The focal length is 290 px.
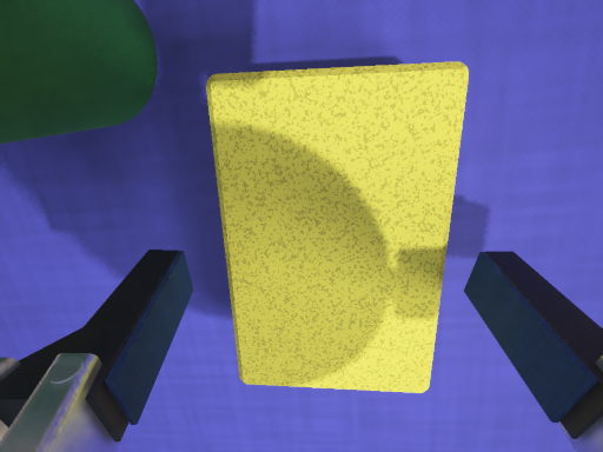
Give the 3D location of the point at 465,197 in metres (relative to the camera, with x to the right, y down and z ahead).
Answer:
(0.060, -0.011, 0.108)

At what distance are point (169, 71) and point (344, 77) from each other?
69 mm

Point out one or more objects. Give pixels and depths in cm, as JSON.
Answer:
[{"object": "sponge", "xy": [337, 219], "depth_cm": 8.1}]

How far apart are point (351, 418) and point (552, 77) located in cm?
16.1

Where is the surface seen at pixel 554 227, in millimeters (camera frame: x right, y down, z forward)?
(93, 1, 108)

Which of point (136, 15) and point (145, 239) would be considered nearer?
point (136, 15)

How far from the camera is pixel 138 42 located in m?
0.090

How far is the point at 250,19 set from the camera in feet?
0.318

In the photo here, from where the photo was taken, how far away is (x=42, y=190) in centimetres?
12.2

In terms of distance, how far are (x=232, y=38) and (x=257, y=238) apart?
0.069 metres

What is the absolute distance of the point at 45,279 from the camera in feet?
0.446

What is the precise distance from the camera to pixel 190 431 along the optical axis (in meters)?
0.157

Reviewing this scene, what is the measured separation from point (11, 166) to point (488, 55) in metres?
0.183

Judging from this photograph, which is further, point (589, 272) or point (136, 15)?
point (589, 272)

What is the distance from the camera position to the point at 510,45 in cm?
9.3

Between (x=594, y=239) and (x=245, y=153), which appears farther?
(x=594, y=239)

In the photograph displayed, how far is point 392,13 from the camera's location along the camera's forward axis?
0.093m

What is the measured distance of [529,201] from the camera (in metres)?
0.106
